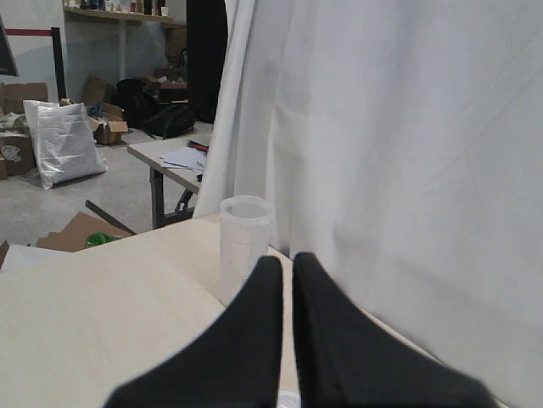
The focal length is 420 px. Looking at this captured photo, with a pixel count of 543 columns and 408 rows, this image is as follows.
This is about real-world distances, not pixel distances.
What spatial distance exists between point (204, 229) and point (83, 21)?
430.7 cm

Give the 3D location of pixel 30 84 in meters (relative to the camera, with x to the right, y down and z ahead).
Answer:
(-1.976, -0.838, 3.471)

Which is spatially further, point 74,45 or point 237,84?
point 74,45

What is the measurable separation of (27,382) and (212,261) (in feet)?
1.17

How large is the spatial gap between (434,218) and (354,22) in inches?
12.60

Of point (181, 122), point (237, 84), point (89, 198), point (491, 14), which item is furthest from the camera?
point (181, 122)

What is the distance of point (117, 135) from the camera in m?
4.05

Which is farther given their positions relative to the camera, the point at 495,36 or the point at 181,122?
the point at 181,122

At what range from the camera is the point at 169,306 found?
2.210 feet

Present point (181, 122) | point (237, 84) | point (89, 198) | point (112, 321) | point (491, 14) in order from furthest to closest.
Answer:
point (181, 122)
point (89, 198)
point (237, 84)
point (112, 321)
point (491, 14)

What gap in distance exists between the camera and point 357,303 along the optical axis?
2.460 ft

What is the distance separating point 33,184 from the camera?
117.21 inches

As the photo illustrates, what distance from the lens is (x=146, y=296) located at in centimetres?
68.9

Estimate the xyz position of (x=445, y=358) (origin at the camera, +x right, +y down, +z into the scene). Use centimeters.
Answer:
(26.6, 26.0, 64.2)

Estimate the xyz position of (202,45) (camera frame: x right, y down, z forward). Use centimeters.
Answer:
(-23.0, -47.4, 141.3)

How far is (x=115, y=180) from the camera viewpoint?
3.25 meters

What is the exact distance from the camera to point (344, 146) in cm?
70.3

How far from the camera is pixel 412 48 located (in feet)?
1.92

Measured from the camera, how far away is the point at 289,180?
0.79m

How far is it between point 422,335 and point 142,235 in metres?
0.56

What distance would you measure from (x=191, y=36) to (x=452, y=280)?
1.19m

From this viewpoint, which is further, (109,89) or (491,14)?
(109,89)

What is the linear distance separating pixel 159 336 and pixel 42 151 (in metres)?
2.78
